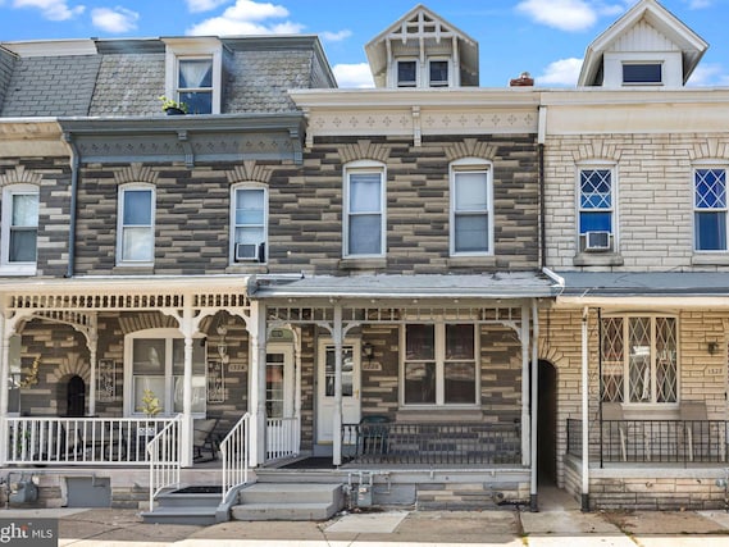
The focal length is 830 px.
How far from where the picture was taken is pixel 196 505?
1261cm

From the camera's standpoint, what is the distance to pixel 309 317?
47.6 feet

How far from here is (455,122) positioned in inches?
593

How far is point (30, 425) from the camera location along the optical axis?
14.9 m

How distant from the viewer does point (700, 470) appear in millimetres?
12675

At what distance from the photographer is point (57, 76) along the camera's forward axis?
1669 centimetres

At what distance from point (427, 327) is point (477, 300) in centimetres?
206

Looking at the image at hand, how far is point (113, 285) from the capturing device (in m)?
13.5

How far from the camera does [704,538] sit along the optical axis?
10836 millimetres

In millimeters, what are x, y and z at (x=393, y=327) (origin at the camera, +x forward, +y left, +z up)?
(15329, -546, -996)

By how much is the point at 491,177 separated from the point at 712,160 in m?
3.97

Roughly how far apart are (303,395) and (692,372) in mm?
7012

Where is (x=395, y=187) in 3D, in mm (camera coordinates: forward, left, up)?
(15258, -568, 1582)

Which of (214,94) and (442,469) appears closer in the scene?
(442,469)

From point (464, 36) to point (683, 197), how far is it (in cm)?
516

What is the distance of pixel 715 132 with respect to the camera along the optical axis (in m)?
14.8

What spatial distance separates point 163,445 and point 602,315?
794cm

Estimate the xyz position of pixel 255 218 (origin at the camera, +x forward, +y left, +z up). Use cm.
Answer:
(1562, 205, 104)

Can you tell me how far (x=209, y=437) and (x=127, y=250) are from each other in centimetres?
392
